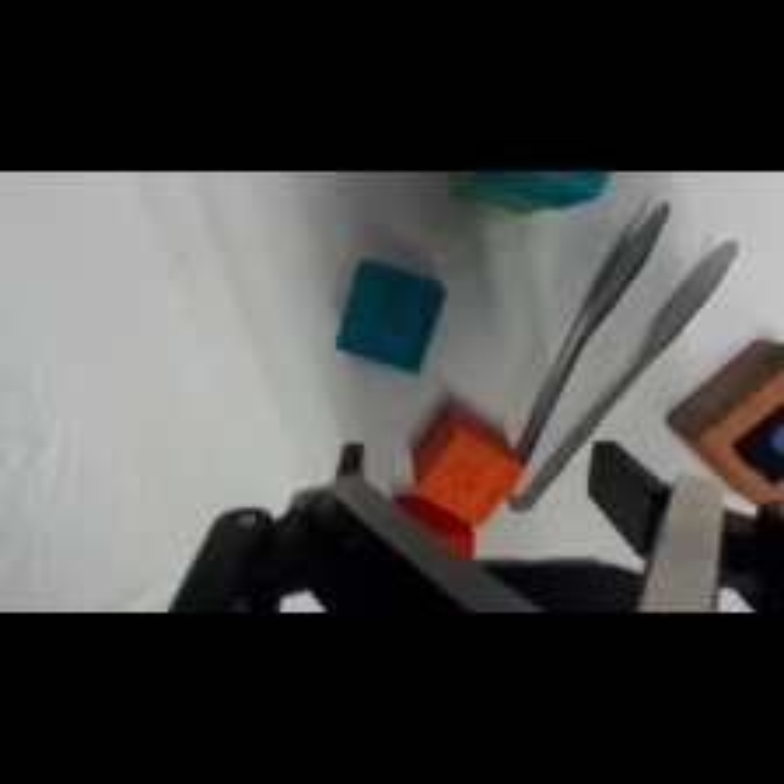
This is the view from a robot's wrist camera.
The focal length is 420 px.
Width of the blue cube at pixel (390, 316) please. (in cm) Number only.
5.3

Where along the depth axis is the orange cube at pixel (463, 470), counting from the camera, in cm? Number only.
28.8

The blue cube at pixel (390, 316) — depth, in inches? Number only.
10.2

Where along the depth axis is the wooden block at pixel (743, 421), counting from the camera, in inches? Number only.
11.1

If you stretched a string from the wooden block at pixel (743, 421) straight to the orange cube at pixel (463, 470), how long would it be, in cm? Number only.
18.9

